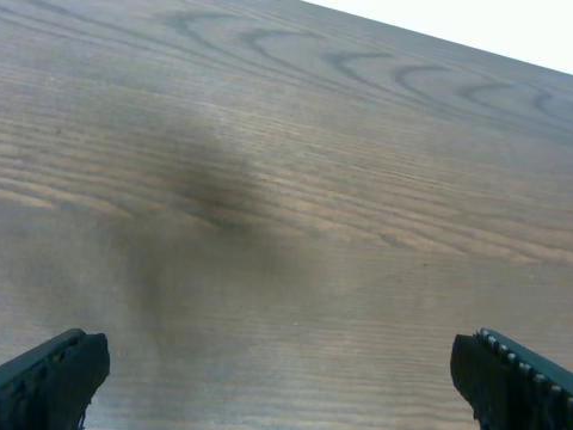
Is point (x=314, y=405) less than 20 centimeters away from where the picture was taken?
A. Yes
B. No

B

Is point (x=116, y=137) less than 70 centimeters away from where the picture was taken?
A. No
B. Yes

B

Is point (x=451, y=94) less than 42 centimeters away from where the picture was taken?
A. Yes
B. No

B

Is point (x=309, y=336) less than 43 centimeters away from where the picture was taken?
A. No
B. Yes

B

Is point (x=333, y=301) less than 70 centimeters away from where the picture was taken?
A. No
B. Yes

B

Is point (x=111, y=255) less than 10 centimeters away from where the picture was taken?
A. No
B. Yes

A

